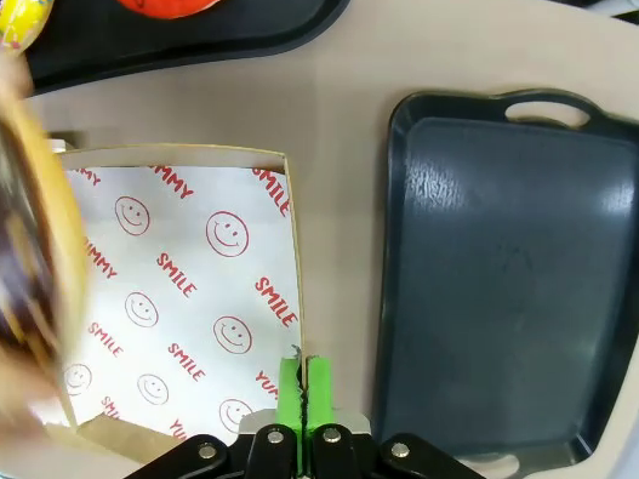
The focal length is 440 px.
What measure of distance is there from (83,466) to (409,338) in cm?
43.8

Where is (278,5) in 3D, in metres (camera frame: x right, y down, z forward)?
(-0.030, -0.183, 0.310)

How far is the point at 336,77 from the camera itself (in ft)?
1.115

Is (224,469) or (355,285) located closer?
(224,469)

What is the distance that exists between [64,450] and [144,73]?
1.512 ft

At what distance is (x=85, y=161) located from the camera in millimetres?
151

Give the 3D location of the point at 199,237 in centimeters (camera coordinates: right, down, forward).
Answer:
(-4.2, -0.1, 14.9)

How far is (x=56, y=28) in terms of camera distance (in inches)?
12.28

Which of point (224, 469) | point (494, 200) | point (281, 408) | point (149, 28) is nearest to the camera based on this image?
point (224, 469)

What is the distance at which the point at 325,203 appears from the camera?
14.45 inches

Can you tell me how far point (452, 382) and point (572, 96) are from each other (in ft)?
0.946

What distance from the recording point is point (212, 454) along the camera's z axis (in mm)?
89

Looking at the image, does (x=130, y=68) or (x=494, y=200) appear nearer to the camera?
(x=130, y=68)

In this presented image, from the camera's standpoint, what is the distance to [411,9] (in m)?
0.324

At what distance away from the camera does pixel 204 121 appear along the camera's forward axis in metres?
0.348

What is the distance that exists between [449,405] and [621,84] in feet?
1.193

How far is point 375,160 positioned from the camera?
35.8 cm
